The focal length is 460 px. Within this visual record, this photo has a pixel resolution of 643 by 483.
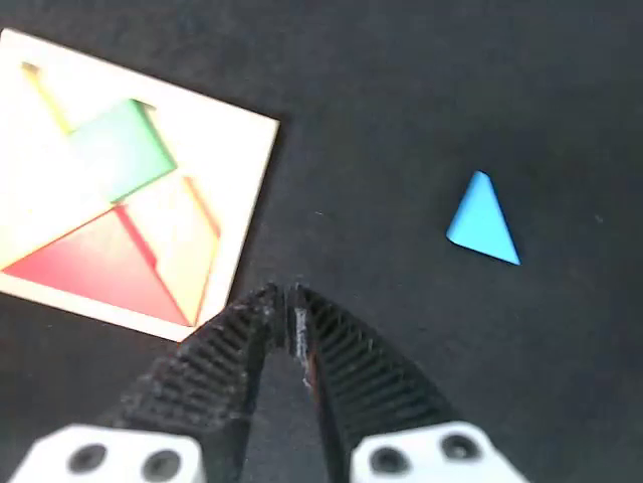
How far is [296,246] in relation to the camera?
22.7 centimetres

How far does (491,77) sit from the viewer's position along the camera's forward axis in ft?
0.669

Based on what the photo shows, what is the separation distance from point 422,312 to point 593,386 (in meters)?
0.104

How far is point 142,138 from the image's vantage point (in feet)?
0.683

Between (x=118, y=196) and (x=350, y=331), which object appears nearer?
(x=350, y=331)

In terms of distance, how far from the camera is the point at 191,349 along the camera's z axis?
0.330ft

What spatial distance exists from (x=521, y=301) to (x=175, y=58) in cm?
20.4

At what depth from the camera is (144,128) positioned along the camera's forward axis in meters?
0.207

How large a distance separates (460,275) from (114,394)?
19.8 cm

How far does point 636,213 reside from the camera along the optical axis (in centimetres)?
22.0

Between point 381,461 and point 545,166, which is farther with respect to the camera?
point 545,166

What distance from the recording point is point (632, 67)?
0.201 metres

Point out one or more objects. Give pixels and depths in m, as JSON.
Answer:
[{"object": "cyan triangle", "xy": [482, 220], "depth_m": 0.213}]

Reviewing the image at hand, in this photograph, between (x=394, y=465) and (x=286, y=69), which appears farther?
(x=286, y=69)

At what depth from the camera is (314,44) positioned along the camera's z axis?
0.201 m

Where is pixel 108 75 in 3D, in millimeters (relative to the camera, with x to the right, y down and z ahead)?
(-91, -69, 200)

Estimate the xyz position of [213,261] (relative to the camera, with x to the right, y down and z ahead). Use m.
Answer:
(-0.050, 0.013, 0.223)

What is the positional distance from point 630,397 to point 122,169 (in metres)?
0.290
